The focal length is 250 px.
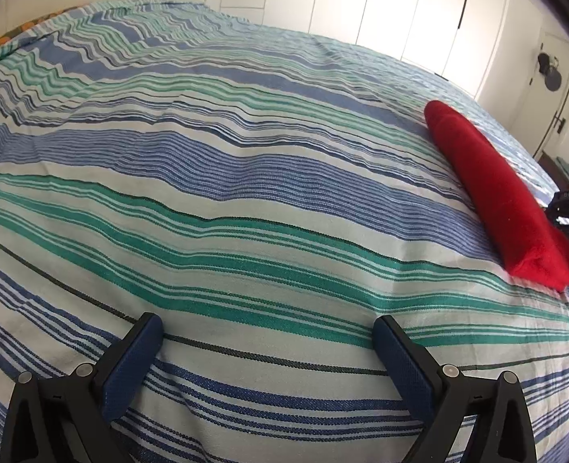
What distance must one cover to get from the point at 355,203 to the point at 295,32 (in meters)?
1.188

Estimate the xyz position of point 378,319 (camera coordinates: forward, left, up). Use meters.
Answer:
(0.105, -0.045, -0.040)

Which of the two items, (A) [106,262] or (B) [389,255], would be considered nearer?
(A) [106,262]

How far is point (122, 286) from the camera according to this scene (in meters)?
0.105

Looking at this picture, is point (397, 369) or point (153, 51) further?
point (153, 51)

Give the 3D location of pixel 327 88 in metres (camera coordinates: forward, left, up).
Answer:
(0.267, -0.055, 0.178)

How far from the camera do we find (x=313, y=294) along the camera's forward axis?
0.376 feet

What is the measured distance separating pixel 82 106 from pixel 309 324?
1.146 feet

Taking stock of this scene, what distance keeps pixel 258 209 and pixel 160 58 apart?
36.8cm

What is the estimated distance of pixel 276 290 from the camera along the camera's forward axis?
11.3cm

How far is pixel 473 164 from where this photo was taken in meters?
0.179

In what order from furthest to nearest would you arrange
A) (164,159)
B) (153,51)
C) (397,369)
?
(153,51) → (164,159) → (397,369)

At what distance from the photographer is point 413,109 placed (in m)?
0.294

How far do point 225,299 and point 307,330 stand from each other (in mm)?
40

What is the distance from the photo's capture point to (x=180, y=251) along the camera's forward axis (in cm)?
11.9

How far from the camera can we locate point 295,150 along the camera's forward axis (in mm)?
178

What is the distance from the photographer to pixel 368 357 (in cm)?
10.1

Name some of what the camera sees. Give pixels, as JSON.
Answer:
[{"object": "striped bedspread", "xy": [230, 180]}, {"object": "door", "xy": [544, 105]}, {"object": "red cloth", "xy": [492, 189]}]
